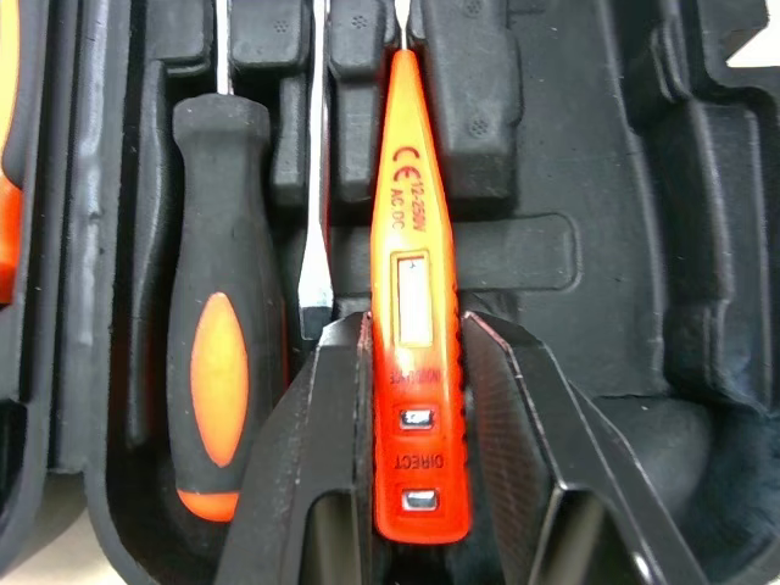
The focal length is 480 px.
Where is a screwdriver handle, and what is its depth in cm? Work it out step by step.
Location: (219, 365)
Edge pixels: (225, 95), (225, 521)
Span in the image = 521 - 95 = 426 px
True span: about 8.5 cm
Depth = focal length * true span / span in the image = 480 * 8.5 / 426 = 9.6 cm
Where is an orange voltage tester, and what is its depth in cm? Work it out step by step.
Location: (414, 305)
Edge pixels: (394, 56), (425, 542)
Span in the image = sqrt((425 - 394)^2 + (542 - 56)^2) = 487 px
True span: about 10.4 cm
Depth = focal length * true span / span in the image = 480 * 10.4 / 487 = 10.3 cm
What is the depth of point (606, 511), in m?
0.055
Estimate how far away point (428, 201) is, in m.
0.102
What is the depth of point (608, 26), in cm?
12.6
